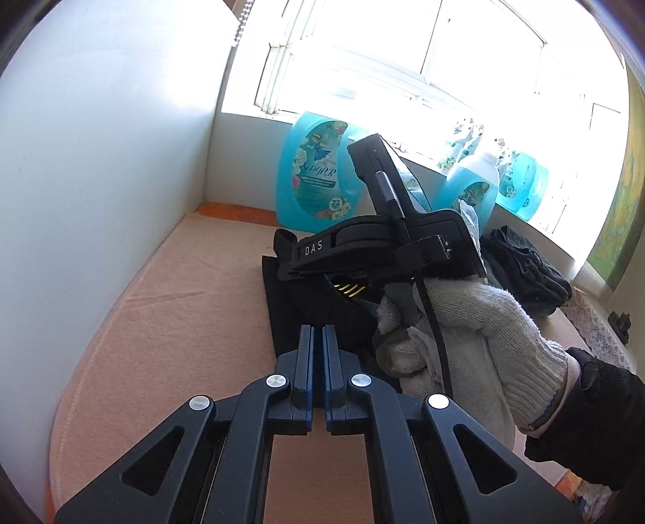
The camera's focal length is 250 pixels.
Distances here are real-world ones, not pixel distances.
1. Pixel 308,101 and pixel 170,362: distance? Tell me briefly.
Around 1222mm, point to point.
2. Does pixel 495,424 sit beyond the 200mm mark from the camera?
No
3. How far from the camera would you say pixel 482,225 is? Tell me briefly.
Somewhere near 505mm.
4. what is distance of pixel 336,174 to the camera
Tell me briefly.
Somewhere near 405mm.
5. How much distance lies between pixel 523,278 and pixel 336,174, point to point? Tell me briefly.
They're about 466mm apart.
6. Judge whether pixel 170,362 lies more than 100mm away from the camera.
Yes
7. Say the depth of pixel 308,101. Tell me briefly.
Estimated at 1027mm.
